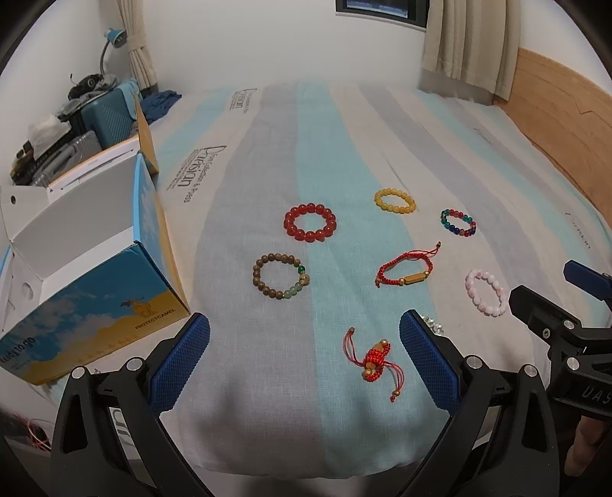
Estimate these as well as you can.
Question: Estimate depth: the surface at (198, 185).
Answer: about 409 millimetres

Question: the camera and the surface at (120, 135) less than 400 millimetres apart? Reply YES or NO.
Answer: NO

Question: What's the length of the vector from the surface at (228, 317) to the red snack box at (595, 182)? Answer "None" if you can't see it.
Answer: None

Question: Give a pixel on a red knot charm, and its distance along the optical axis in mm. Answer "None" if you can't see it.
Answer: (375, 359), 195 millimetres

